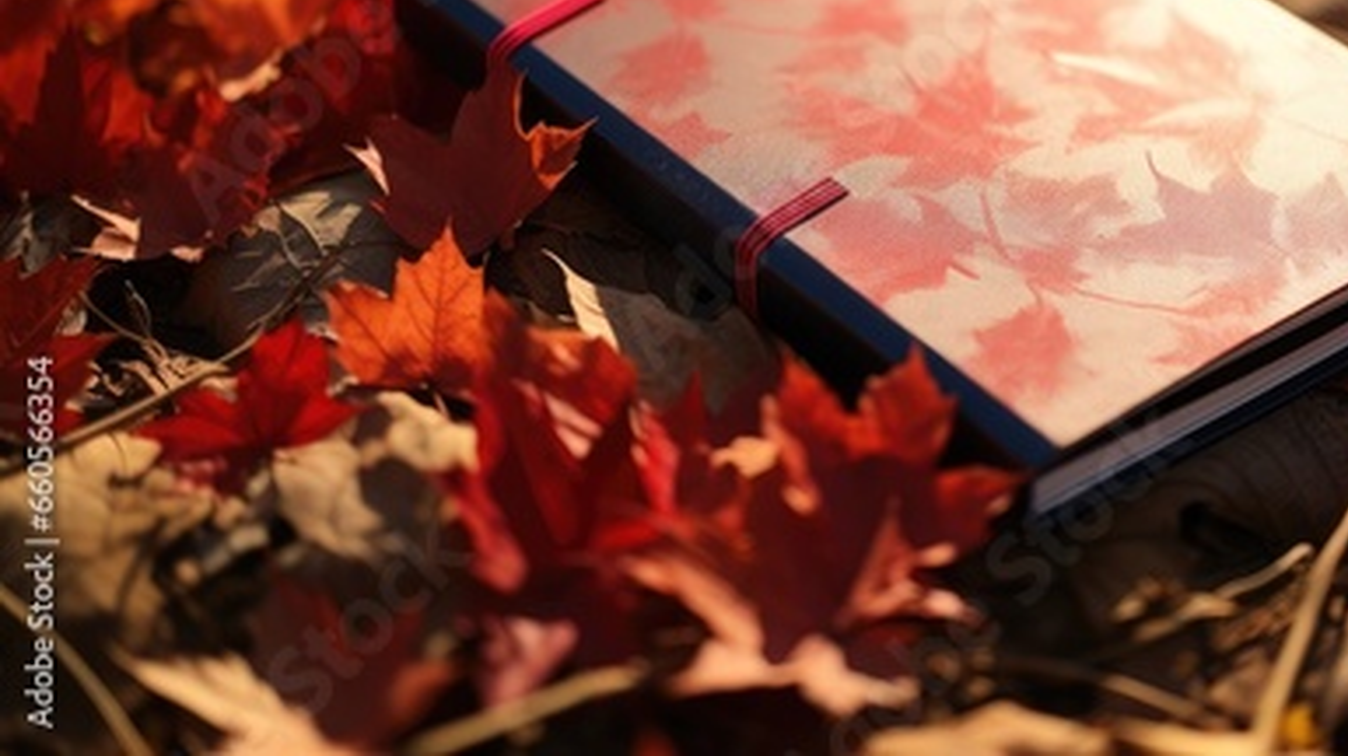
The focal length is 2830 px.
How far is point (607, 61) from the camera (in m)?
0.589
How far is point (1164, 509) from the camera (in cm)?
53.6
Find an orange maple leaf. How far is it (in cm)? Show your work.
Position in the image: (470, 169)
Opposite edges: (383, 204), (586, 127)
Span in pixels = √((586 − 383)² + (204 − 127)²) = 217 px
Real span ≈ 4.4 cm
Depth = focal length × real span ÷ span in pixels = 2830 × 4.4 ÷ 217 = 57.4 cm
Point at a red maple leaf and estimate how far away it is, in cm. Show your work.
Position in the image: (828, 537)
Opposite edges: (702, 691), (943, 397)
Span in pixels = √((943 − 702)² + (691 − 397)²) = 380 px
Real span ≈ 6.8 cm
Depth = focal length × real span ÷ span in pixels = 2830 × 6.8 ÷ 380 = 50.6 cm
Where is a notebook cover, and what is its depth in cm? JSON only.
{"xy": [971, 106], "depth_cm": 57.6}
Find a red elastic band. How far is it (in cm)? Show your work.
Position in the image: (775, 232)
Opposite edges: (737, 299), (824, 180)
Span in pixels = √((824 − 737)² + (299 − 180)²) = 147 px
Real span ≈ 2.9 cm
Depth = focal length × real span ÷ span in pixels = 2830 × 2.9 ÷ 147 = 55.8 cm
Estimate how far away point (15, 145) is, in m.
0.590
